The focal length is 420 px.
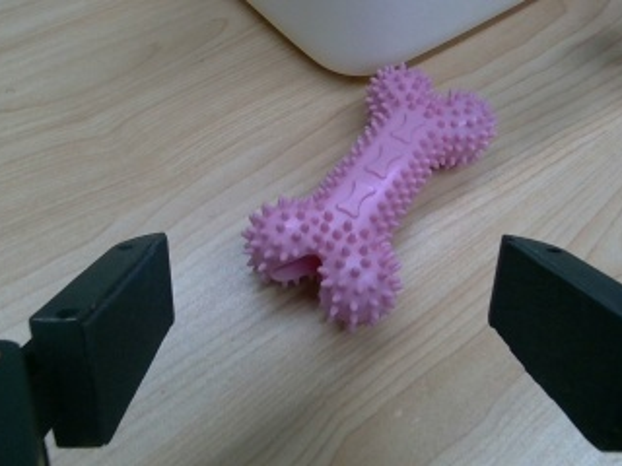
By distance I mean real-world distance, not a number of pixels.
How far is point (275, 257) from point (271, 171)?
0.194ft

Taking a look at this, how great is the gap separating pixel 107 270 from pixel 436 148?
0.134m

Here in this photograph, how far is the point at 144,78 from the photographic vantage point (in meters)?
0.214

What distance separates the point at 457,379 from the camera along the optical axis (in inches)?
5.88

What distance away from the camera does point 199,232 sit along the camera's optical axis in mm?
173

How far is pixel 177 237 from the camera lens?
171mm

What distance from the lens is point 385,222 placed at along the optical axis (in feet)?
0.495

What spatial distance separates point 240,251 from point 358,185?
55 millimetres

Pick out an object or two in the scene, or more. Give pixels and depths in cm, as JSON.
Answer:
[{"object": "pink bone", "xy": [370, 191], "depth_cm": 15.1}]

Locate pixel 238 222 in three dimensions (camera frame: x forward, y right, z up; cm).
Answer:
(17.6, -3.1, 0.4)

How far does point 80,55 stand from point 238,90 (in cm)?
9.0

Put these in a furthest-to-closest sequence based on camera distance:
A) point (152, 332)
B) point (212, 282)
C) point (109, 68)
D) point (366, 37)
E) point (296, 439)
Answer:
point (109, 68) → point (366, 37) → point (212, 282) → point (296, 439) → point (152, 332)

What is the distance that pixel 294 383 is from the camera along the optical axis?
14.7cm

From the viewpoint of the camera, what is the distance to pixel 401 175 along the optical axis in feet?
0.515

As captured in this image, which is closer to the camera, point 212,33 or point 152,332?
point 152,332

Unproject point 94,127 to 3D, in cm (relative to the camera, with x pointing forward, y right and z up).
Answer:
(19.6, -10.4, 5.1)

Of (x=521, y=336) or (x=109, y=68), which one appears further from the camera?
(x=109, y=68)

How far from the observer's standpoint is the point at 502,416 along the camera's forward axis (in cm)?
14.4
